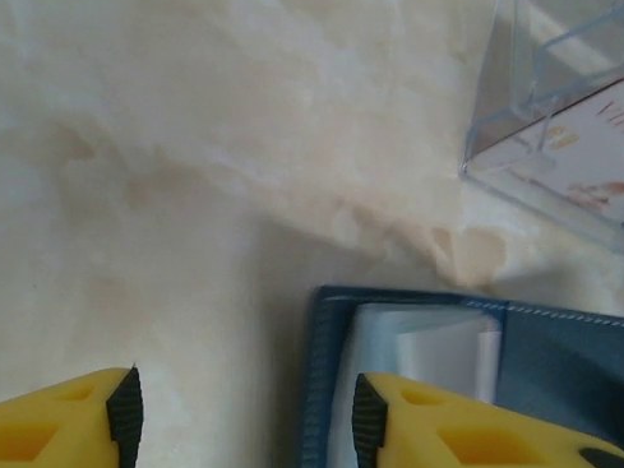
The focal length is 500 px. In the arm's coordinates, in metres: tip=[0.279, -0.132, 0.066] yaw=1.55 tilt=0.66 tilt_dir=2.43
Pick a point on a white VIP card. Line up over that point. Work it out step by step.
White VIP card: pixel (600, 157)
Going straight down, the gripper lands at: (163, 338)
Gap right in the picture ≈ 0.149 m
Gap up in the picture ≈ 0.057 m
Picture right, in the arm's axes = (cos(yaw), sin(yaw)) = (cos(1.55), sin(1.55)) = (0.021, 1.000)
Picture up, in the arm's axes = (-sin(yaw), cos(yaw)) = (-1.000, 0.021)
Move = gap right · picture right + gap up · picture up = 0.149 · (0.021, 1.000) + 0.057 · (-1.000, 0.021) = (-0.054, 0.150) m
Target = tip + move = (0.279, -0.132) + (-0.054, 0.150) = (0.225, 0.018) m
Length of the move = √((-0.054)² + 0.150²) = 0.159 m
Lined up before moving (within 0.02 m)? 0.159 ≥ 0.02, so no
